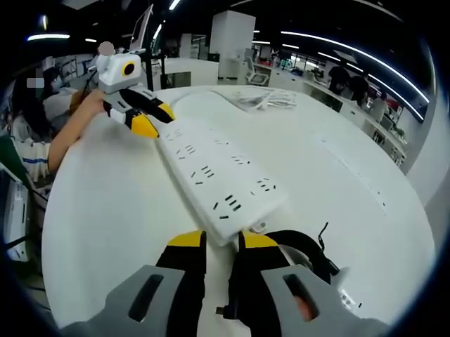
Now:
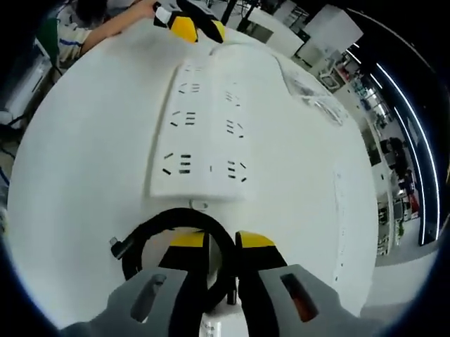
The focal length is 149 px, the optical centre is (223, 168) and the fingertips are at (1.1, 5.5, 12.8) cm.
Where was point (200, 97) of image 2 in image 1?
[200, 153]
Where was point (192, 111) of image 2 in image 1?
[204, 166]
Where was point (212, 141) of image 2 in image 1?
[235, 176]
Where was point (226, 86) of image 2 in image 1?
[208, 135]
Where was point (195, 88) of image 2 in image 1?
[189, 150]
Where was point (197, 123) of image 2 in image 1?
[215, 171]
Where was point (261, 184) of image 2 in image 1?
[285, 183]
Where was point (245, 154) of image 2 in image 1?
[260, 171]
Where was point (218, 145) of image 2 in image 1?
[241, 176]
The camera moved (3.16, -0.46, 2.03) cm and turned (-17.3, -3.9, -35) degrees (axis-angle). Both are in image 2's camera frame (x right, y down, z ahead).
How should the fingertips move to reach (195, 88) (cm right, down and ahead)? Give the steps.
Same point in image 1: (189, 150)
Lens distortion: too large to triangulate
Depth by eye ≈ 15.2 cm
Right of the camera ≈ -3.2 cm
Down from the camera ≈ -9.2 cm
From the fingertips = (right, down, depth) - fingertips = (-3.2, -9.2, 15.2) - (1.1, 5.5, 12.8) = (-4.3, -14.7, 2.4) cm
Would closing now pinch that exact spot? no
